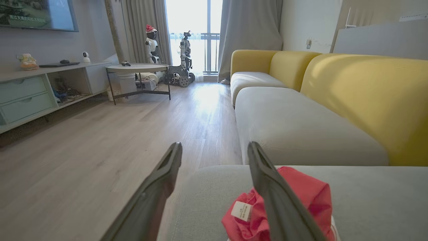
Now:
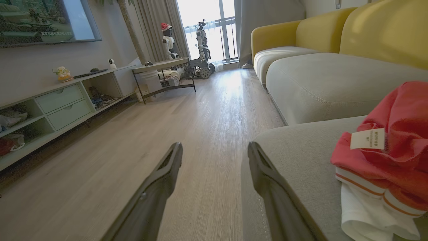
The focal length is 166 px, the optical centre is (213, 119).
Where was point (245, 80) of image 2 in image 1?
[220, 96]
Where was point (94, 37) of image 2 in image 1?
[73, 27]
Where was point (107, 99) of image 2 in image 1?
[74, 94]
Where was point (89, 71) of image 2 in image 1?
[58, 62]
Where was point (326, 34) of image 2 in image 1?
[292, 71]
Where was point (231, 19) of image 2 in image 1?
[216, 35]
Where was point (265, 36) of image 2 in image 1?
[244, 59]
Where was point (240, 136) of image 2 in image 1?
[200, 156]
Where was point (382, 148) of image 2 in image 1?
[246, 220]
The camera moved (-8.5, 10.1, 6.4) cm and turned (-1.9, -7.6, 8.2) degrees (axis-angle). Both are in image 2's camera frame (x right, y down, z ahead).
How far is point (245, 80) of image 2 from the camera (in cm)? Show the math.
Same point in image 1: (220, 96)
Lens distortion: small
With the camera's turn undone = (220, 96) rotated by (1.9, 7.6, -8.2) degrees = (238, 88)
Disparity in y = 88 - 80 = 8 px, too small to triangulate
Estimated depth: about 236.9 cm
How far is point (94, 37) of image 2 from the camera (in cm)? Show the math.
Same point in image 1: (73, 27)
Lens distortion: too large to triangulate
Estimated depth: about 202.6 cm
